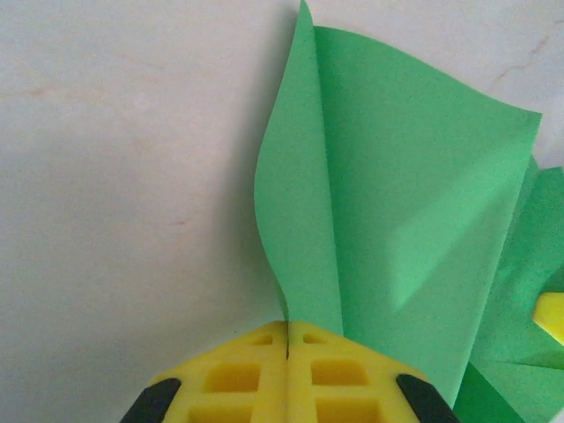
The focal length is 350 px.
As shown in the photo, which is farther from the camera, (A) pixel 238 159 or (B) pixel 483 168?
(B) pixel 483 168

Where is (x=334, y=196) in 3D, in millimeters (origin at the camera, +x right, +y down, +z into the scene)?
(17, -5, 112)

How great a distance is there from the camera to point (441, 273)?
12.5cm

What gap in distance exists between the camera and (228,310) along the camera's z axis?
10.1 cm

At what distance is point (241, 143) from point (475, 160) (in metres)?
0.085

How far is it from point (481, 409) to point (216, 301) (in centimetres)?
12.0

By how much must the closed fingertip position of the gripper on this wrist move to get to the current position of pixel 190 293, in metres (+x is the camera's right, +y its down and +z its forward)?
(-0.027, -0.012, 0.001)

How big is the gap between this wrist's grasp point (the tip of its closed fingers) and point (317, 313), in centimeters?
1.7

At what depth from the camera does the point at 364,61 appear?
109 mm

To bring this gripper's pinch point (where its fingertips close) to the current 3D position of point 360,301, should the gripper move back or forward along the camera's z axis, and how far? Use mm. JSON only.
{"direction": "forward", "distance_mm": 22}

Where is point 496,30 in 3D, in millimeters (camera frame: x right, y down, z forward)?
(98, -83, 158)

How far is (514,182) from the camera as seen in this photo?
12.9 cm

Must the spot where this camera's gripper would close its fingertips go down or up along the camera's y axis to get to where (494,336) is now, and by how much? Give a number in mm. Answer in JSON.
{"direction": "down", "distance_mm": 21}

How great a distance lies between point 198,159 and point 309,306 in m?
0.054

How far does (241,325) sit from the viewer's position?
104 mm

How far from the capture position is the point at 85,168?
0.263ft

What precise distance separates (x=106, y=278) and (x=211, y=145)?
1.69 inches

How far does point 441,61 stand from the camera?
0.140 metres

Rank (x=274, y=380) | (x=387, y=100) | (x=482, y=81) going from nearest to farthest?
(x=274, y=380)
(x=387, y=100)
(x=482, y=81)

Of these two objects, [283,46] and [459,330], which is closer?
[283,46]

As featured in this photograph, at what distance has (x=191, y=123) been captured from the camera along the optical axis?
0.092 meters

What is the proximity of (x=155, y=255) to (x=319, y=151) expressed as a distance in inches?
2.21

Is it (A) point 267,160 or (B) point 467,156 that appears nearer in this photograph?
(A) point 267,160

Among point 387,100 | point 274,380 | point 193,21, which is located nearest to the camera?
point 274,380

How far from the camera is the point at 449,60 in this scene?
14.2 centimetres

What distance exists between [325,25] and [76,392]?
12.4 cm

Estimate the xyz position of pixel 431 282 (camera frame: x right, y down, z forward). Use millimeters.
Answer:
(53, 26, 123)
